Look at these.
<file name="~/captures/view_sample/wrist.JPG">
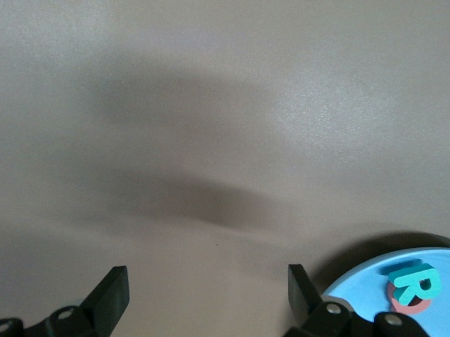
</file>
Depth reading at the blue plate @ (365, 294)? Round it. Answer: 9 inches
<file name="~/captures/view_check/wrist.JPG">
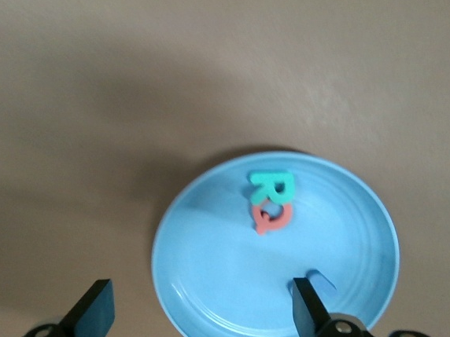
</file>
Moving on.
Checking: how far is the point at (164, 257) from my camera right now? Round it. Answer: 10 inches
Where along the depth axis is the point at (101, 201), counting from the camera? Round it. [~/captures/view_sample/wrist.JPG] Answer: 9 inches
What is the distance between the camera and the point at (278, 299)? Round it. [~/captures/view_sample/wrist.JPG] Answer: 9 inches
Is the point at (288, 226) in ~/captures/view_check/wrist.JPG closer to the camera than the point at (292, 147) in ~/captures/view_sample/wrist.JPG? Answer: no
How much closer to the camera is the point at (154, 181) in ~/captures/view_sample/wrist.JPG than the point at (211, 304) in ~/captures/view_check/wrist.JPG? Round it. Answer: 2 inches
